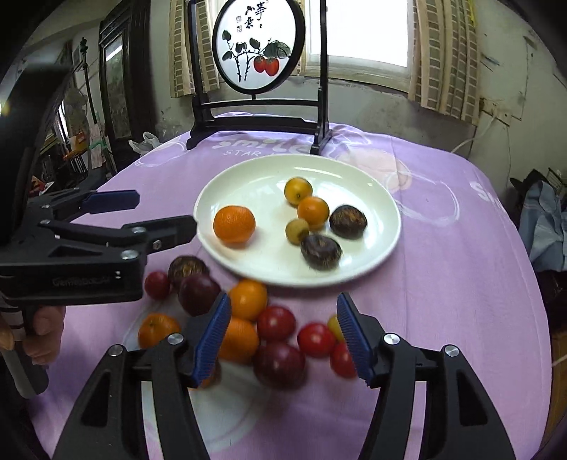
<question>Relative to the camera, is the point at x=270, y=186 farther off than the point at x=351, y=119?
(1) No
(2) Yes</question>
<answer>(1)</answer>
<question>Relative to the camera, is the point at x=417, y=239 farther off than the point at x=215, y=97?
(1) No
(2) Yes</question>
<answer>(1)</answer>
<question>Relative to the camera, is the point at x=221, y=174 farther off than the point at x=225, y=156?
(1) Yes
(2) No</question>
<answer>(2)</answer>
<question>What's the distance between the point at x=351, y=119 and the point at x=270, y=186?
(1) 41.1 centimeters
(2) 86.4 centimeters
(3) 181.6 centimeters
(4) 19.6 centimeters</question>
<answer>(2)</answer>
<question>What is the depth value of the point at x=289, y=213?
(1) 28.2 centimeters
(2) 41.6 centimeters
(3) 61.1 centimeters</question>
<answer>(1)</answer>
